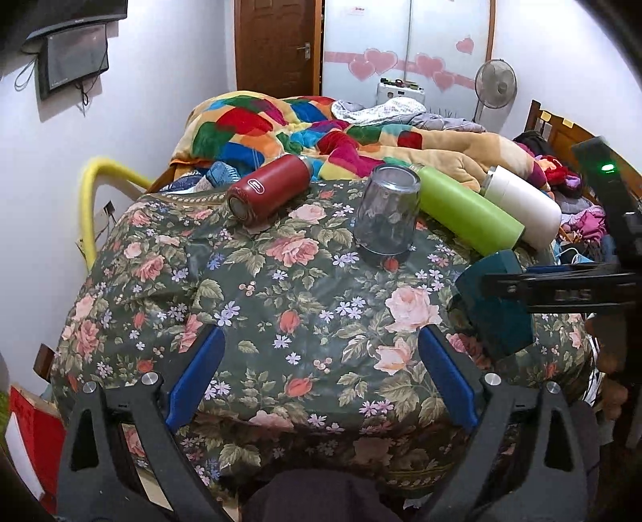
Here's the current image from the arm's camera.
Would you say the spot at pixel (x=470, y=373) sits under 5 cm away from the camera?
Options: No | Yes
No
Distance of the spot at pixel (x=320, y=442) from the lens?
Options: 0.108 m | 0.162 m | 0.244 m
0.244 m
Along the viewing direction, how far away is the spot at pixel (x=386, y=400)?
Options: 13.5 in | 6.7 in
6.7 in
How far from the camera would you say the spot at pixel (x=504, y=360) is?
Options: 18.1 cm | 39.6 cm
18.1 cm
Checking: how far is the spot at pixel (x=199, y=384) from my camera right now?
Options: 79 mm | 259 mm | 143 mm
79 mm
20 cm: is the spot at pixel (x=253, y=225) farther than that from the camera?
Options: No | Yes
Yes
